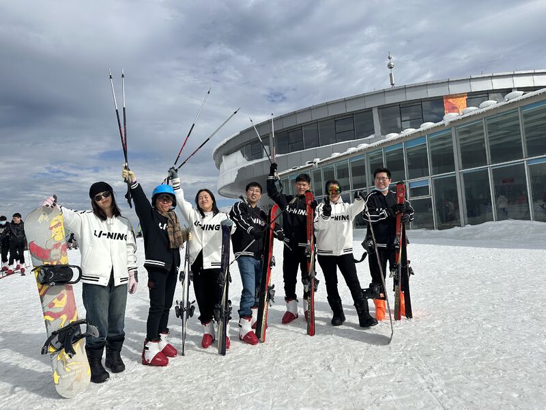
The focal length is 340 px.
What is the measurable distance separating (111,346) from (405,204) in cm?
359

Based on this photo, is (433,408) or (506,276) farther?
(506,276)

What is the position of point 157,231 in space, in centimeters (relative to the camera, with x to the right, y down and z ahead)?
(-117, 27, 343)

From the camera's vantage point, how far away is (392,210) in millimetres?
4254

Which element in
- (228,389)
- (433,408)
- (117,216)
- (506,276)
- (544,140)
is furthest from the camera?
(544,140)

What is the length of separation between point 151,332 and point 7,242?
1132 cm

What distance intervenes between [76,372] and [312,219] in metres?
2.78

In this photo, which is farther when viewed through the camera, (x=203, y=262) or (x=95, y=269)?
(x=203, y=262)

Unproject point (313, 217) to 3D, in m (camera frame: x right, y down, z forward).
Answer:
(0.50, 0.15, 4.14)

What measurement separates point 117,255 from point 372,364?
255 cm

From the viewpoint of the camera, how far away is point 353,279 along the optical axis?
4020 millimetres

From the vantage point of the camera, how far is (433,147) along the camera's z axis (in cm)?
1527

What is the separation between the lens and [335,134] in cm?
2888

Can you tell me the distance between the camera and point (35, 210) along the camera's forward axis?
3.09 m

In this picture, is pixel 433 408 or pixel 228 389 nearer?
pixel 433 408

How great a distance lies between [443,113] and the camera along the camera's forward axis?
2675 cm

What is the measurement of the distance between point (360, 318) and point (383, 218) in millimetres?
1301

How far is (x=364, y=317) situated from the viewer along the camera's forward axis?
13.0 ft

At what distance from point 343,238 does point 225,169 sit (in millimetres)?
34736

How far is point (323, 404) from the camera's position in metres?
2.43

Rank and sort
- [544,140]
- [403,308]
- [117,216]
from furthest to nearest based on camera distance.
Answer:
[544,140] → [403,308] → [117,216]

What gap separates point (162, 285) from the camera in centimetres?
339

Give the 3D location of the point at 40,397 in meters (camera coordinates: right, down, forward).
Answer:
(-1.94, 1.61, 2.82)
